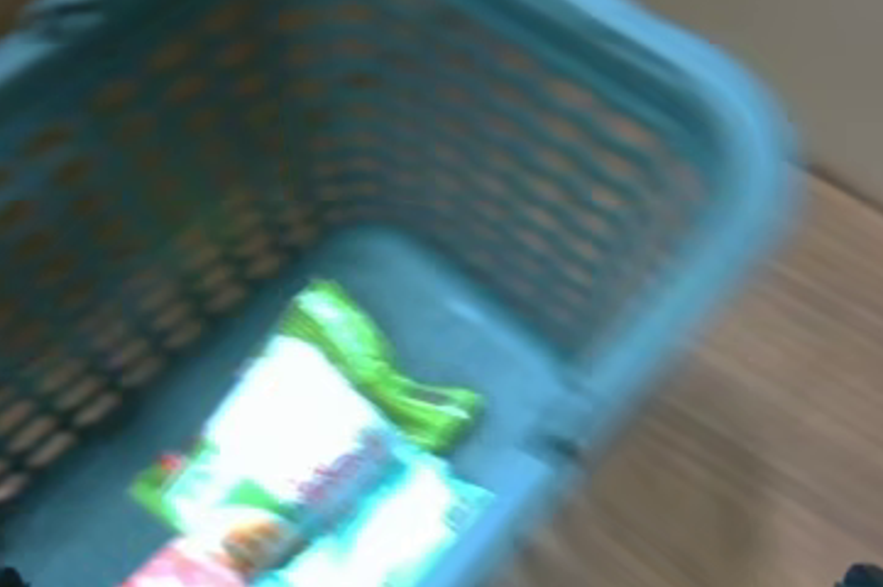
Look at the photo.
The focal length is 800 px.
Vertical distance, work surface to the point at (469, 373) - 3.9 cm
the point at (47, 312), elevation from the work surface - 14.9 cm
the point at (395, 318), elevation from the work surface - 3.7 cm
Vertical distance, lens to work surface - 51.6 cm
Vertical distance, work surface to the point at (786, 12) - 11.7 cm
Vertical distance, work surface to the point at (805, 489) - 0.0 cm
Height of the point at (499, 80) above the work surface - 22.4 cm
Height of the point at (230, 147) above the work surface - 16.4 cm
